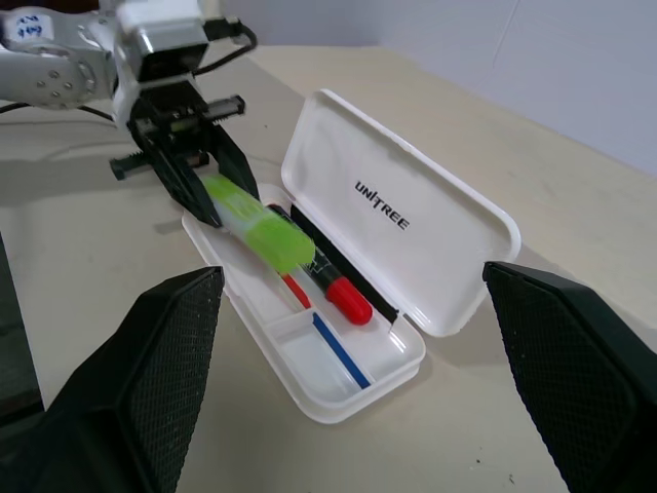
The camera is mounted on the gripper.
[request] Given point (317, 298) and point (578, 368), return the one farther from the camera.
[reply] Point (317, 298).
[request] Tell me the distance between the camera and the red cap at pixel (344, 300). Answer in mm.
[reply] Approx. 294 mm.
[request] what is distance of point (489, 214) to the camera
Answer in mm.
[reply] Approx. 240 mm.
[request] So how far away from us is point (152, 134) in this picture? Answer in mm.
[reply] Approx. 276 mm.
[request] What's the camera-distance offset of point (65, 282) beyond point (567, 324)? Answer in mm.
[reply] Approx. 201 mm.
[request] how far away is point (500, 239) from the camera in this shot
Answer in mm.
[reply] Approx. 239 mm.
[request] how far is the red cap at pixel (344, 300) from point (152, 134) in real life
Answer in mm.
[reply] Approx. 177 mm.
